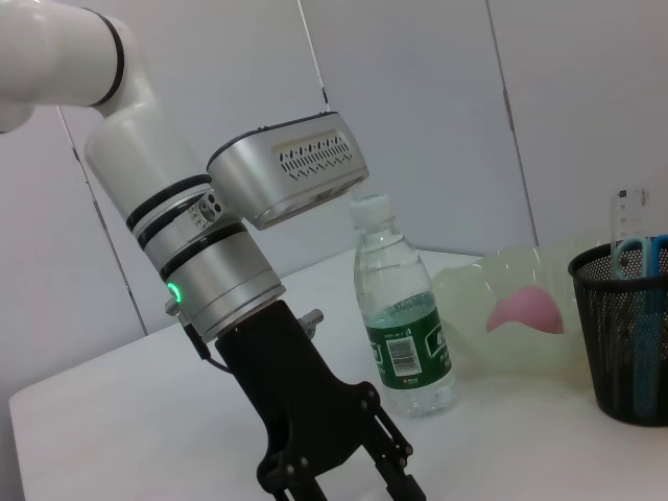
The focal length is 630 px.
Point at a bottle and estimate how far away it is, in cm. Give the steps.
Position in the image: (403, 324)
Endpoints: (368, 197), (427, 414)
Span in pixels = sqrt((427 - 368)^2 + (414 - 197)^2) = 225 px
Real span ≈ 17.8 cm
Depth = focal length * real span / span in pixels = 630 * 17.8 / 225 = 49.8 cm
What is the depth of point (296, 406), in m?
0.335
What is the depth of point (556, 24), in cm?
63.8
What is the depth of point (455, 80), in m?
0.796
